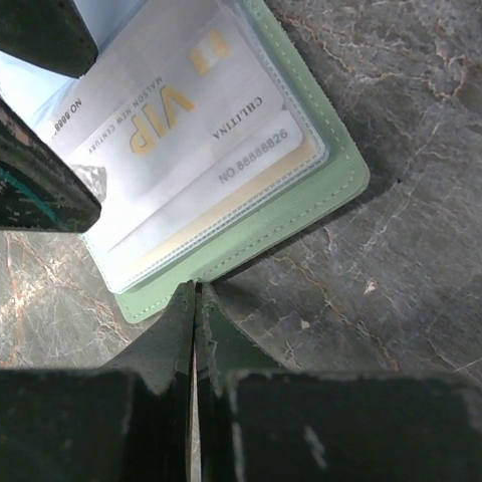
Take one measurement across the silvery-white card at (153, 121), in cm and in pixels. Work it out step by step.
True size ~ 6.9 cm
Endpoints: (105, 50), (219, 219)
Size in pixels = sqrt((219 - 105)**2 + (219 - 50)**2) = 204 px
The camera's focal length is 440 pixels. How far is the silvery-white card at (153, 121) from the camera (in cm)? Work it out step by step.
Depth = focal length * true size / size in pixels = 440 * 6.9 / 204 = 14.9 cm
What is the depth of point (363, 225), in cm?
12.7
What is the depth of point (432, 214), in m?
0.12
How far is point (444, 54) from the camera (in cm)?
11.0
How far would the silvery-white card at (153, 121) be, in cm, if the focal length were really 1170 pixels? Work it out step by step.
Depth = focal length * true size / size in pixels = 1170 * 6.9 / 204 = 39.6 cm
